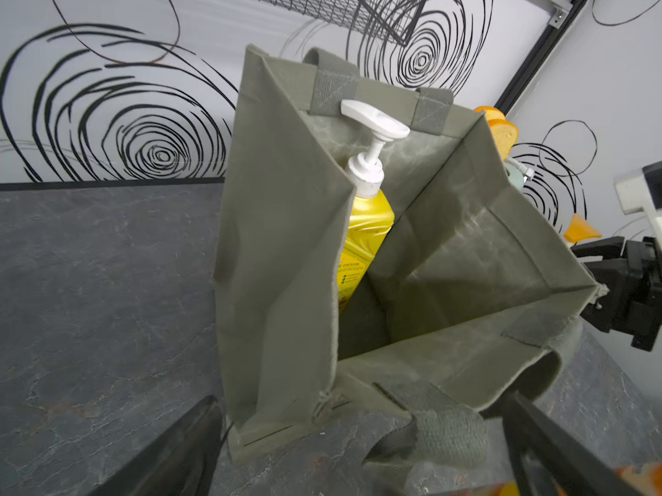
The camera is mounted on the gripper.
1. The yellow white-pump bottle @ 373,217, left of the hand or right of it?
It's right for the yellow white-pump bottle @ 373,217.
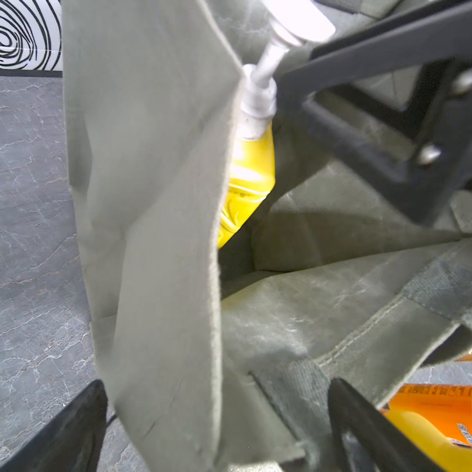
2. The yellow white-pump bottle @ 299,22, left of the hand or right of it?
It's right for the yellow white-pump bottle @ 299,22.
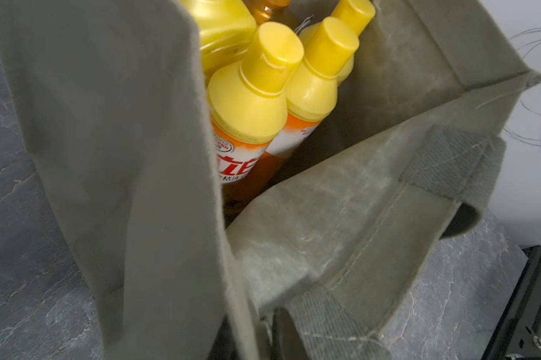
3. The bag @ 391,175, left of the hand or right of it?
It's right for the bag @ 391,175.
